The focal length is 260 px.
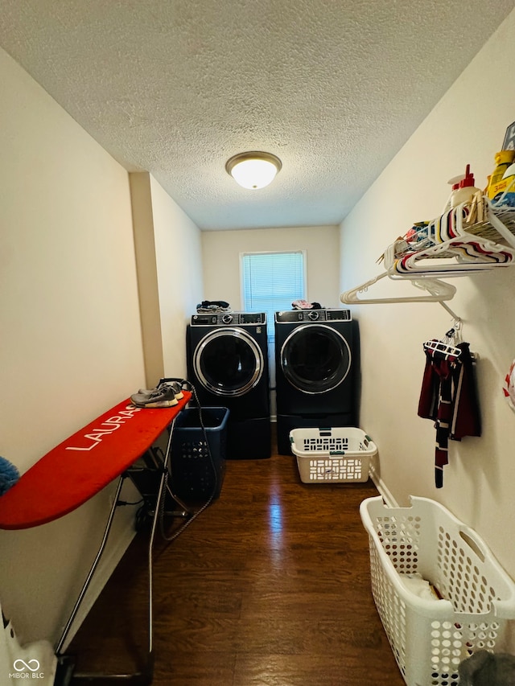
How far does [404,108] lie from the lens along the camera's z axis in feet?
4.16

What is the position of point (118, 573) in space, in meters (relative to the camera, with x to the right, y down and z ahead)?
(-0.76, 1.26, 1.43)

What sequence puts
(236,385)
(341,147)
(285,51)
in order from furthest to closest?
(236,385)
(341,147)
(285,51)

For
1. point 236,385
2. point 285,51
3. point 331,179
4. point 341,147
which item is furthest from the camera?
point 236,385

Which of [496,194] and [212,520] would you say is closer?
[496,194]

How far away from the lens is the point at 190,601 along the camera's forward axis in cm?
127

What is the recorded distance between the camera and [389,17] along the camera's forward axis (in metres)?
0.86

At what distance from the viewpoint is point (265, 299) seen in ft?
11.0

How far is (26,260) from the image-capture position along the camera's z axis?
102 centimetres

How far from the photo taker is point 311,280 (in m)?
3.26

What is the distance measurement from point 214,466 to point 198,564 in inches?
22.2

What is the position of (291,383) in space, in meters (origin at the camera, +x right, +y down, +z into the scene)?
(0.32, 0.37, 2.43)

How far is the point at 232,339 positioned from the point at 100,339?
122 cm

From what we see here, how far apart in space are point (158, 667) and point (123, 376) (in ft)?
4.31

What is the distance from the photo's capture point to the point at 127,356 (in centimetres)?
170

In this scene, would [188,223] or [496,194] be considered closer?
[496,194]

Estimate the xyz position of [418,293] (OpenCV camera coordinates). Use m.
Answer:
(0.95, -0.29, 1.55)

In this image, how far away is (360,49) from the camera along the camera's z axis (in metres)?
0.97

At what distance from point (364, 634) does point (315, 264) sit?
3.06 m

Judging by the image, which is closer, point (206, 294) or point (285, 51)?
point (285, 51)

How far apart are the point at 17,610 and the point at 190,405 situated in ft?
5.14

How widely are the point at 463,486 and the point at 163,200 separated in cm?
254

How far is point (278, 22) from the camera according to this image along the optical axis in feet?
2.85
